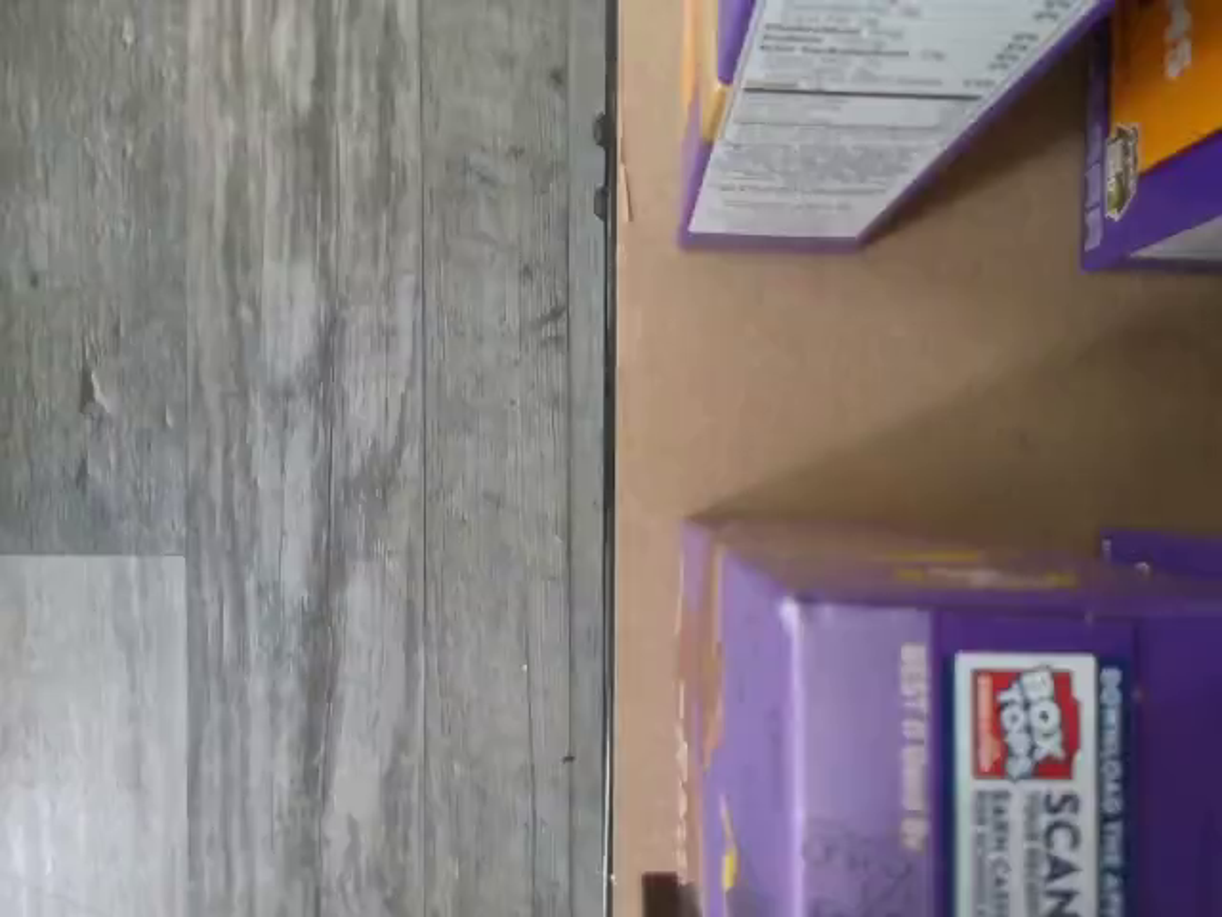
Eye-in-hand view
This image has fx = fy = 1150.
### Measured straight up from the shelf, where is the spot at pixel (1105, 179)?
Around 0.6in.

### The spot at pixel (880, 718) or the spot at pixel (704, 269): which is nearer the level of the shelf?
The spot at pixel (704, 269).

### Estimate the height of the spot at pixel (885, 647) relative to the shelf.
Around 7.8in.

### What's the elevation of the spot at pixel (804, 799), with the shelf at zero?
Around 7.7in.

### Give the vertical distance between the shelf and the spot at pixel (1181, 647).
Around 7.8in.

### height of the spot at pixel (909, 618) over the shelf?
Around 7.8in.

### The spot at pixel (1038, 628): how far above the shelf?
Around 7.8in.

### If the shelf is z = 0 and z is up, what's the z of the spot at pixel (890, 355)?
Around 0.0in.

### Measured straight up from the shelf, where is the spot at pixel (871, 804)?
Around 7.8in.

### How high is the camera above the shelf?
Around 12.0in.

